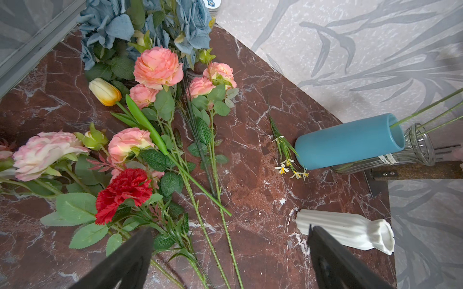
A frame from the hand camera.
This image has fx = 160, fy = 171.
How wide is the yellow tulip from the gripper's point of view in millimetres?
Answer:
31
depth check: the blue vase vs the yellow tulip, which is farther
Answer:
blue vase
